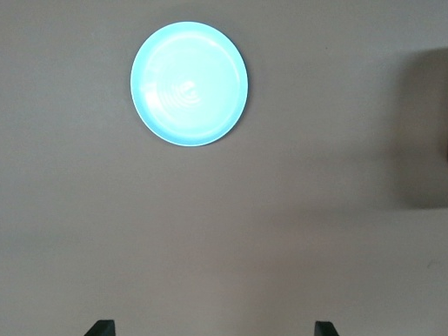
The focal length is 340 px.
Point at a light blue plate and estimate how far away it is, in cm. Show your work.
Pixel: (190, 80)
Endpoints: (189, 22), (189, 145)
Span in the image = 145 - 22 = 123 px
True span ≈ 18.5 cm
Depth = focal length · true span / span in the image = 340 · 18.5 / 123 = 51.1 cm
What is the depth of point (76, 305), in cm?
65.8
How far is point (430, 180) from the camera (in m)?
0.576
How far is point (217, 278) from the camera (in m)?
0.635
